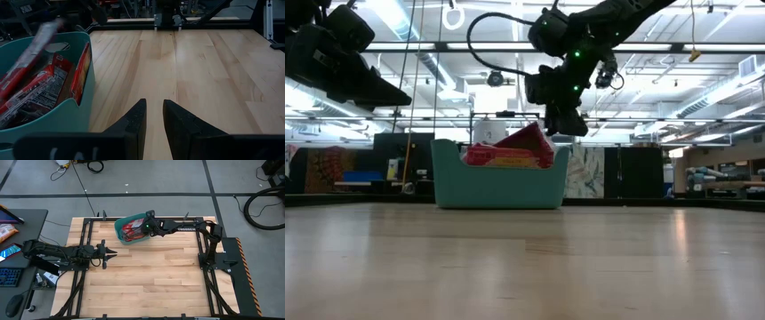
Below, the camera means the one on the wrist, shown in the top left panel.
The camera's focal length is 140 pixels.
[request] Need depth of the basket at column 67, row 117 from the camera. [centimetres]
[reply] About 18.1 centimetres from the camera.
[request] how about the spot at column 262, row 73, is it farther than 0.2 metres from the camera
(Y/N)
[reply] Y
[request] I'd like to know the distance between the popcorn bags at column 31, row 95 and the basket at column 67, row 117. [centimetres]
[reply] I'd say 8.1 centimetres.
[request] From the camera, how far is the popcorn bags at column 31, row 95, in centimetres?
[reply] Its depth is about 21.2 centimetres.
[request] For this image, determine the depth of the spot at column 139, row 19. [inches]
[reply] Maybe 31.3 inches.
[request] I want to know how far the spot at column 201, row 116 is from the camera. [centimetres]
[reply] Somewhere near 28.1 centimetres.
